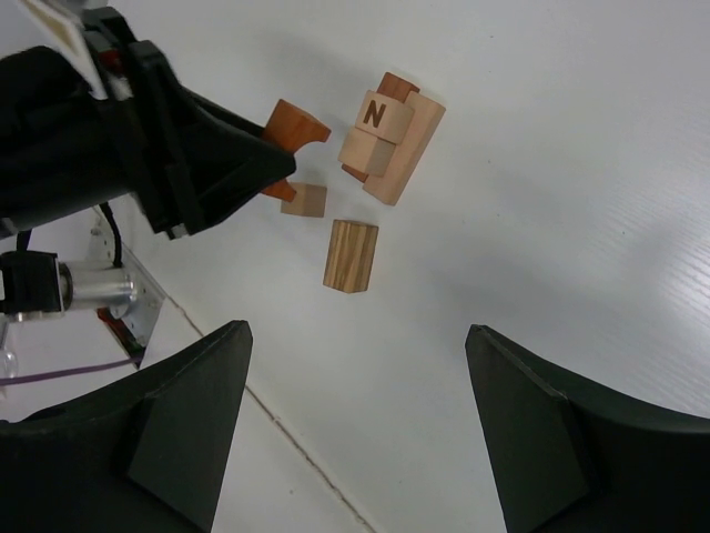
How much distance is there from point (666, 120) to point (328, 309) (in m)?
0.299

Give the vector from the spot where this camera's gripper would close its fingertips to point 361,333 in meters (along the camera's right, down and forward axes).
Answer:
(0.001, 0.035, 0.253)

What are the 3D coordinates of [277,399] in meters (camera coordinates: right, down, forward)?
(-0.091, 0.136, 0.465)

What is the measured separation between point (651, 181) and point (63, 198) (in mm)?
333

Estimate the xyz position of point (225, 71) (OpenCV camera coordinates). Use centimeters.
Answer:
(-15.5, -22.5, 48.9)

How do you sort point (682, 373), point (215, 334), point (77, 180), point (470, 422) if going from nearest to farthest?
1. point (215, 334)
2. point (77, 180)
3. point (682, 373)
4. point (470, 422)

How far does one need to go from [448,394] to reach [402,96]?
0.246 metres

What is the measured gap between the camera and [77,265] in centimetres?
55.7

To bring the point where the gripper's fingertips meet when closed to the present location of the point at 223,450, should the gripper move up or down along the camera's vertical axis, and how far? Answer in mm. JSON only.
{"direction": "down", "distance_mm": 28}

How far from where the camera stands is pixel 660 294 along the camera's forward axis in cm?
27.3

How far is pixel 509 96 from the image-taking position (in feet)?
1.047

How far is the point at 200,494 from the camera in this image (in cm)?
10.4

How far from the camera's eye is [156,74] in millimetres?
191

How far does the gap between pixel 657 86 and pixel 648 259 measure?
10.8cm

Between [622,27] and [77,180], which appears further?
[622,27]

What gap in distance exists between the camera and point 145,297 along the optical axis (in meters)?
0.584

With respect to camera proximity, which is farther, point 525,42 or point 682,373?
point 525,42

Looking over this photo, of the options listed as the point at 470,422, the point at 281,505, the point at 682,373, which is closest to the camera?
the point at 682,373

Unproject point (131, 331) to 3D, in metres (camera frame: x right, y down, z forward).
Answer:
(-0.325, 0.084, 0.608)

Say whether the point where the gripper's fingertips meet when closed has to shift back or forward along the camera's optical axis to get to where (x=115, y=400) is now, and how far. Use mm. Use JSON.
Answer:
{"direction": "back", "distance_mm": 67}

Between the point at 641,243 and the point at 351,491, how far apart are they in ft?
1.076

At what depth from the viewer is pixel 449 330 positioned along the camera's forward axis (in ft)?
1.159

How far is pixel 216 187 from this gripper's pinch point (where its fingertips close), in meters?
0.150

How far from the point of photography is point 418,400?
37.2cm

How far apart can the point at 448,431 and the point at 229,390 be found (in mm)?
274

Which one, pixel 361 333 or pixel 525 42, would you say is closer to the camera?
pixel 525 42

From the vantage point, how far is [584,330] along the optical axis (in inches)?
11.75
